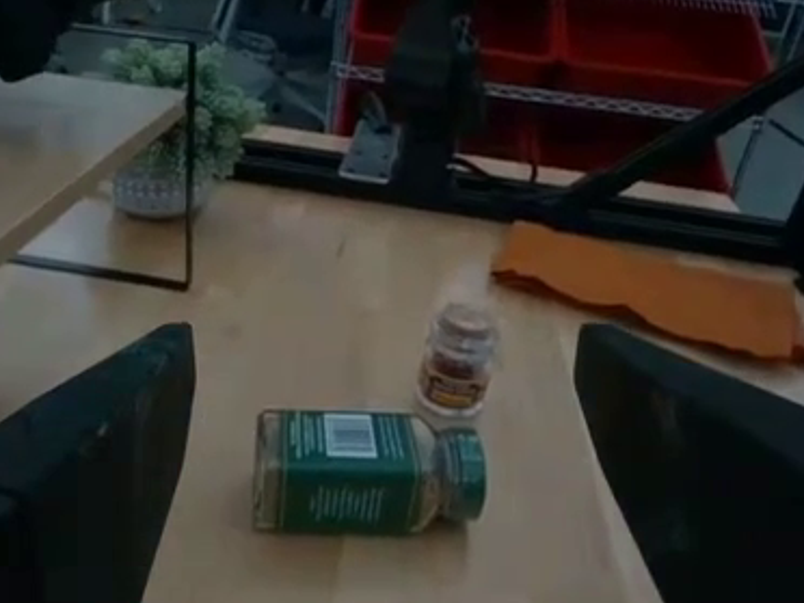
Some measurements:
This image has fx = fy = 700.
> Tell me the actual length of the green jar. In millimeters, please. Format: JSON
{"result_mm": 105}
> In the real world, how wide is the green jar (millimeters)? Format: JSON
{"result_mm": 54}
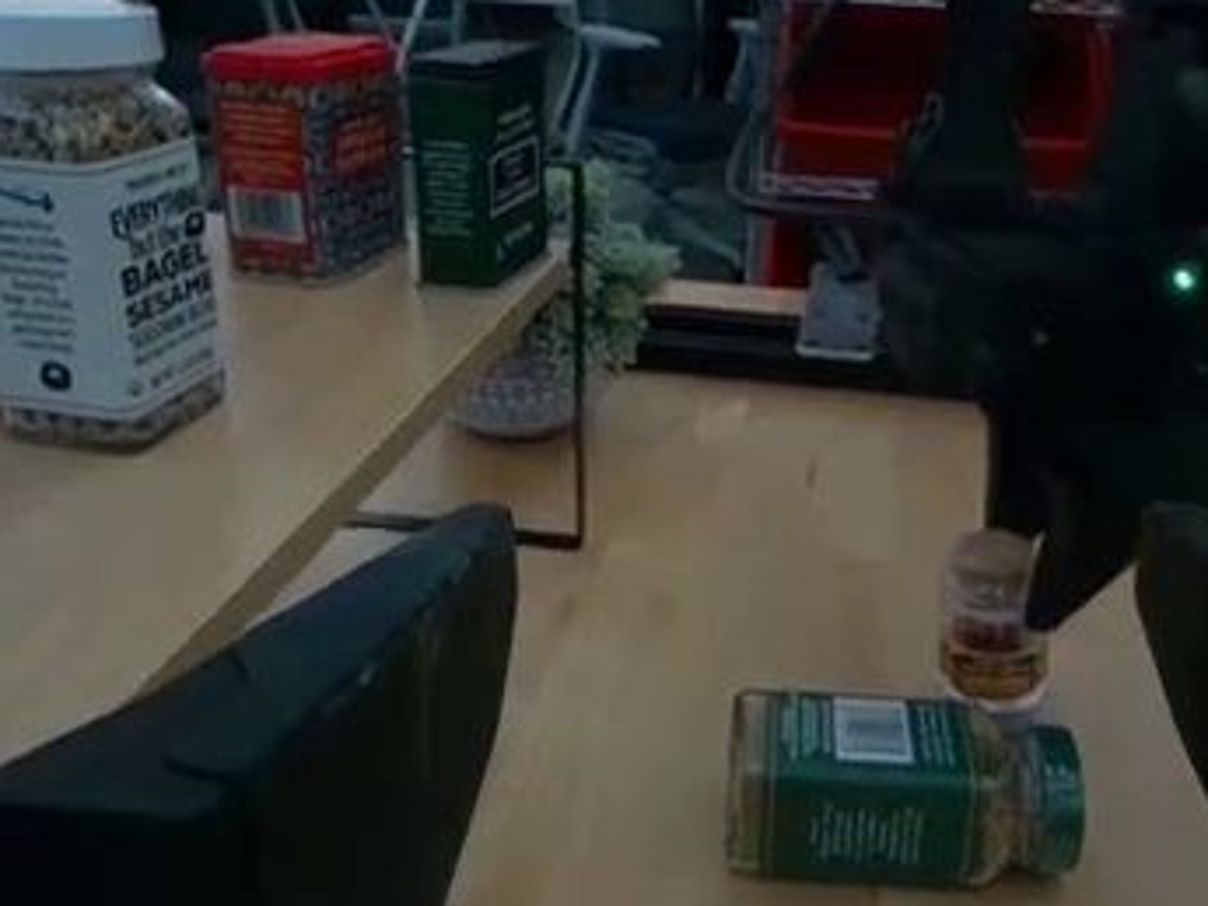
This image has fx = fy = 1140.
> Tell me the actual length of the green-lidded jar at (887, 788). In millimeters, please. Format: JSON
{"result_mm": 106}
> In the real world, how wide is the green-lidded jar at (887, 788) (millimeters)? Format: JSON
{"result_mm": 53}
